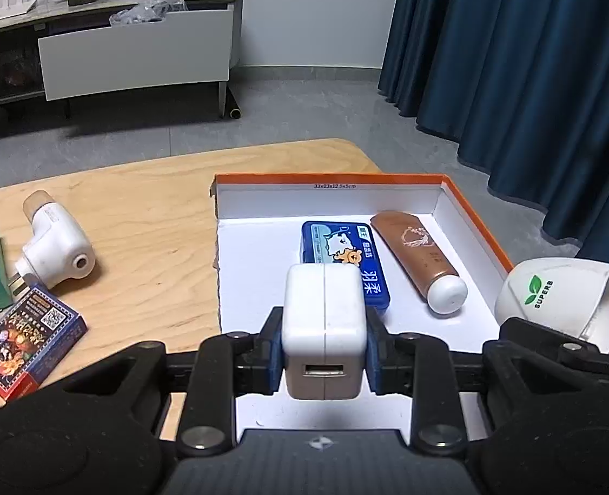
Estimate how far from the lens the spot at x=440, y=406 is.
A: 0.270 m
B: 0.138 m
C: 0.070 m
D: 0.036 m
C

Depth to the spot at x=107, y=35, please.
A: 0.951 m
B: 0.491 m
A

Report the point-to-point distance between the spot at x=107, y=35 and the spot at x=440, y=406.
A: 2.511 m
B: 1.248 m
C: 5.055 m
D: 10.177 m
B

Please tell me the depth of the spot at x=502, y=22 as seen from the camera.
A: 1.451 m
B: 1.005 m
B

